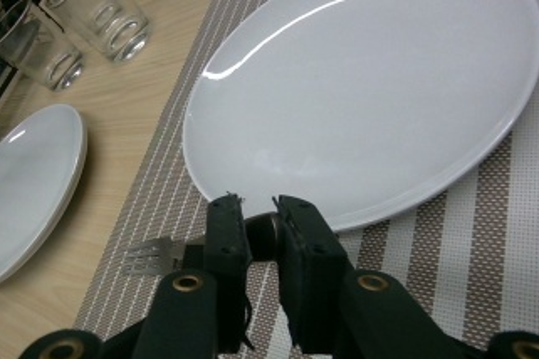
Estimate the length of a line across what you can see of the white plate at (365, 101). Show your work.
Actual size ≈ 19.2 cm
Edges: (185, 115), (519, 115)
Apparent size = 519 - 185 = 334 px
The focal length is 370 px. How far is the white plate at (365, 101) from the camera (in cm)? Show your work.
Distance from the camera = focal length * actual size / apparent size = 370 * 19.2 / 334 = 21.3 cm
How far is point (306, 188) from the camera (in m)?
0.20
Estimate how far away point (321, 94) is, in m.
0.23
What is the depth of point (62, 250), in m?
0.31
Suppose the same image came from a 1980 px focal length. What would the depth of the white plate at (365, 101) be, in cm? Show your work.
Distance from the camera = focal length * actual size / apparent size = 1980 * 19.2 / 334 = 113.8 cm
